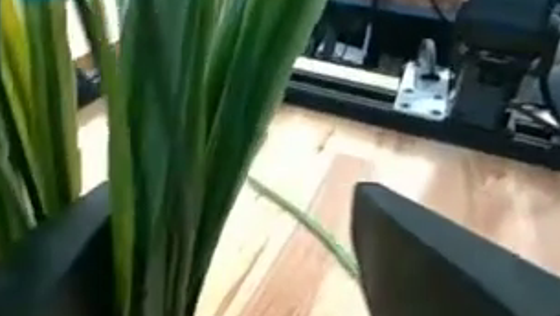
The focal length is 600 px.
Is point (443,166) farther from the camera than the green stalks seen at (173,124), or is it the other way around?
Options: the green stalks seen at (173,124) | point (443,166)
point (443,166)
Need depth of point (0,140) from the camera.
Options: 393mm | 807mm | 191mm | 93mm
93mm
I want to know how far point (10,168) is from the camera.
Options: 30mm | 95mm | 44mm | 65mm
95mm
